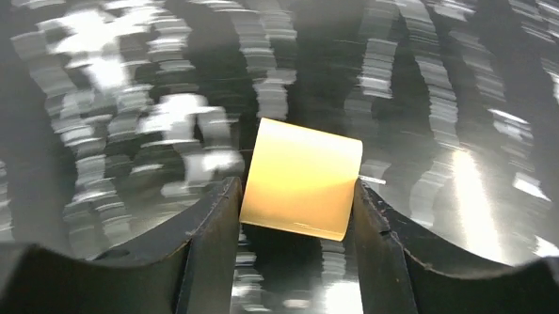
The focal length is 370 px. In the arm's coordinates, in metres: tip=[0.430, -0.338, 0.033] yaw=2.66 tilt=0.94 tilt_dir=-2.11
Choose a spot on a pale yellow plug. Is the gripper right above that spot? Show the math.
Pale yellow plug: at (301, 176)
Spot straight below the gripper: (297, 192)
Gap right in the image: about 0.001 m
Gap up in the image: about 0.007 m
Image right, in the arm's axes = (cos(yaw), sin(yaw)) = (cos(2.66), sin(2.66)) = (-0.886, 0.463)
Image up, in the arm's axes = (-sin(yaw), cos(yaw)) = (-0.463, -0.886)
Move = gap right * image right + gap up * image up = 0.001 * (-0.886, 0.463) + 0.007 * (-0.463, -0.886) = (-0.004, -0.006) m
Goal = tip + move = (0.430, -0.338) + (-0.004, -0.006) = (0.426, -0.344) m
Length of the move = sqrt((-0.004)^2 + (-0.006)^2) = 0.007 m
Lined up (within 0.02 m)? 0.007 < 0.02, so yes
